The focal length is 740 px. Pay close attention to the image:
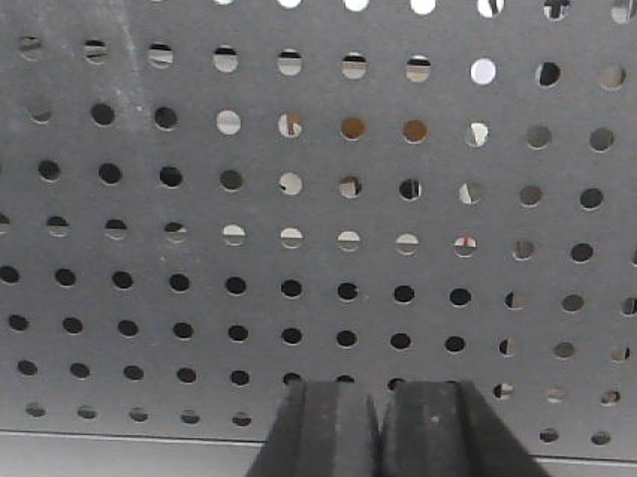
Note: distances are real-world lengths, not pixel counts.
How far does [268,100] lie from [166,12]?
3.2cm

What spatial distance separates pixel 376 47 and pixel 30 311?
0.124 meters

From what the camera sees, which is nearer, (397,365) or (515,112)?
(515,112)

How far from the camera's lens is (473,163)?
18.9 cm

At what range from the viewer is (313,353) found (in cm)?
21.8

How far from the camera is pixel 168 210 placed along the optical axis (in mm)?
204

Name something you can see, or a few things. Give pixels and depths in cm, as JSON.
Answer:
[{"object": "pegboard", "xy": [577, 85], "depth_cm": 17.9}]

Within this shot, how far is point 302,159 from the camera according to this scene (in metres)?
0.194

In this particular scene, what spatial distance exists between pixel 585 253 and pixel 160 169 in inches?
4.58

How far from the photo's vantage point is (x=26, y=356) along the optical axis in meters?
0.228

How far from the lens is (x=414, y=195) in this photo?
0.646 ft

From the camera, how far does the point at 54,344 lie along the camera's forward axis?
226 millimetres

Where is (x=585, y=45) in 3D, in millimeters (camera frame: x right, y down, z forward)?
(64, -47, 175)

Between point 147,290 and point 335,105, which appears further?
point 147,290

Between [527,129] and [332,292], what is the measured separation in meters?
0.069

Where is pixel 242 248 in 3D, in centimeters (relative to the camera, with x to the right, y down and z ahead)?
(-2.1, 0.3, 20.6)

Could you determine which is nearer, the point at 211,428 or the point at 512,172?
the point at 512,172

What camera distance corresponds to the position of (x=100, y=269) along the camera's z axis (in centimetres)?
21.4
